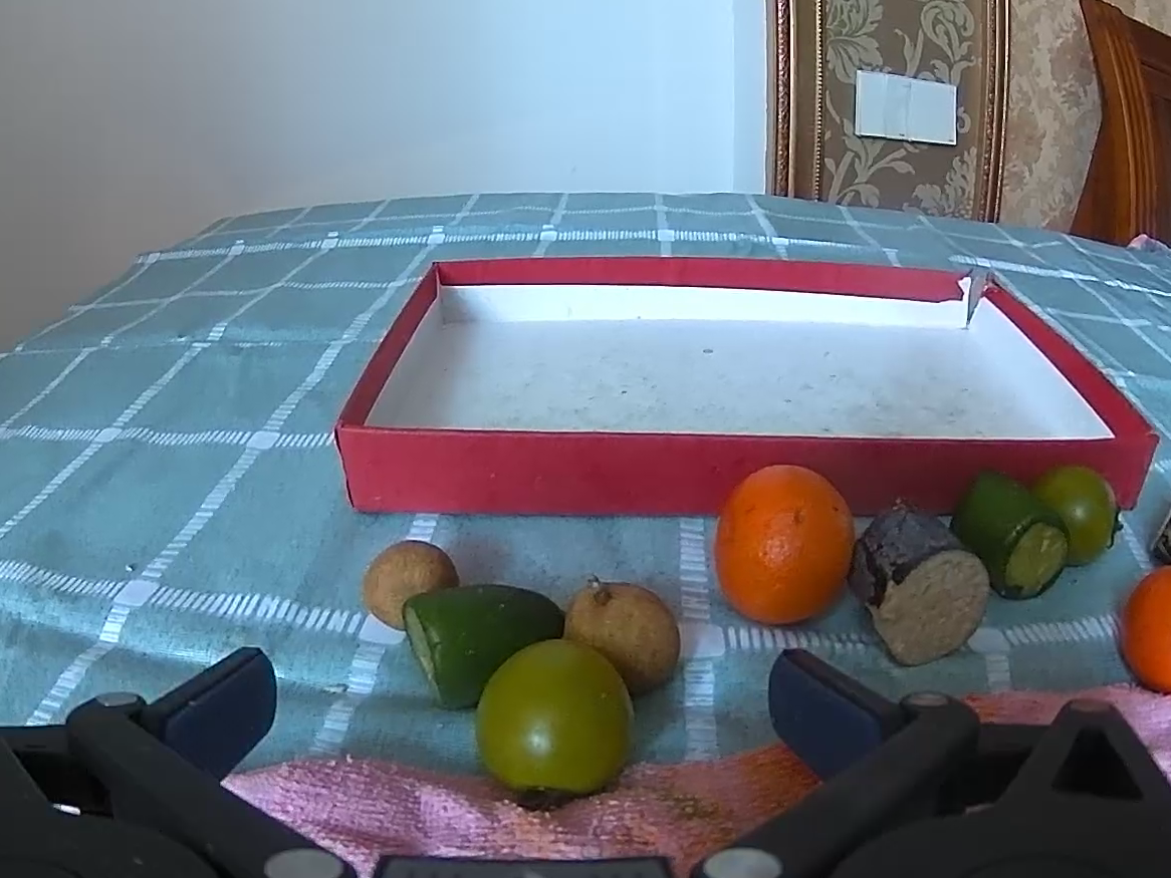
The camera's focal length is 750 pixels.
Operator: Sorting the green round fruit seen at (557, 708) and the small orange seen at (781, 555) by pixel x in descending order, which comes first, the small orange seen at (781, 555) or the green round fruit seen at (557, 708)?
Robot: the small orange
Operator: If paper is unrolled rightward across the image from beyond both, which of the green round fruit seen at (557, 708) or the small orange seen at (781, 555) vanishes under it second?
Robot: the small orange
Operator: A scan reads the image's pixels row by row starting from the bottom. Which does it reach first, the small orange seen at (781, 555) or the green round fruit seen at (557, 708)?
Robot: the green round fruit
